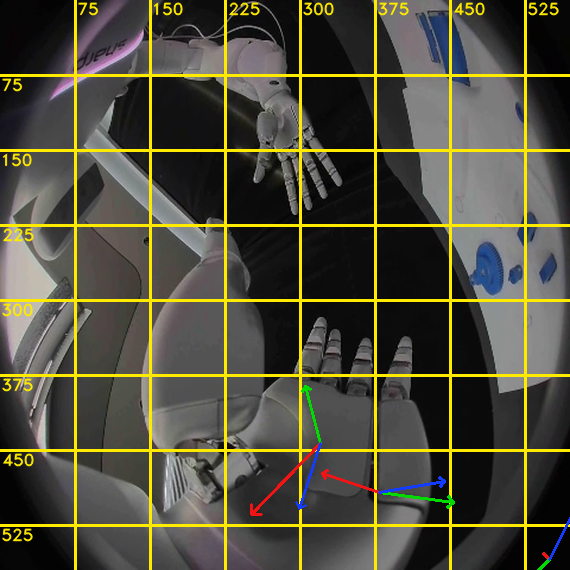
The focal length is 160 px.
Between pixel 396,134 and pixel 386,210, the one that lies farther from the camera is pixel 386,210.
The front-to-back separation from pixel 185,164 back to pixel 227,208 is 300 mm.
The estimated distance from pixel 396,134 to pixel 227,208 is 1274 mm.
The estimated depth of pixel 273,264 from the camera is 1131 mm.
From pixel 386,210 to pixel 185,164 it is 1390 mm.
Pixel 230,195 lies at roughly 1154 mm from the camera.
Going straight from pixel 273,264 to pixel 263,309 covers 271 mm.
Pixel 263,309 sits 1038 mm from the camera.
